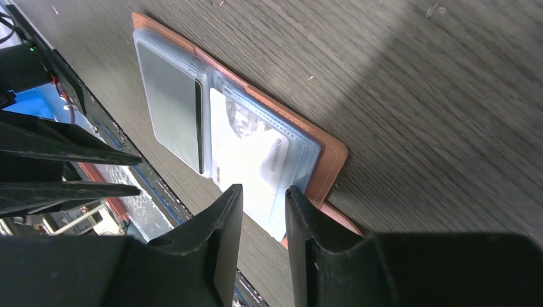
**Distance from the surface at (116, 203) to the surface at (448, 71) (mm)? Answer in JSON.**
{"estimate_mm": 835}

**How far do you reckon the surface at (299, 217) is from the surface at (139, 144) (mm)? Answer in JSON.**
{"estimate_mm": 302}

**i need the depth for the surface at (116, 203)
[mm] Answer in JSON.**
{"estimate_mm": 753}

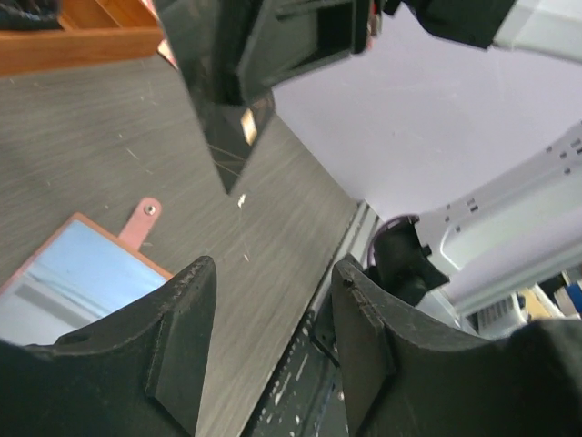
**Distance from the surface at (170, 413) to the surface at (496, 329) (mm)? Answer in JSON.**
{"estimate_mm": 851}

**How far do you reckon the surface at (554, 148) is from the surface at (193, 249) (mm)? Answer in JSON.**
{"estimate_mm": 375}

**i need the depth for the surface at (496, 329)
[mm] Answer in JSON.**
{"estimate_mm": 793}

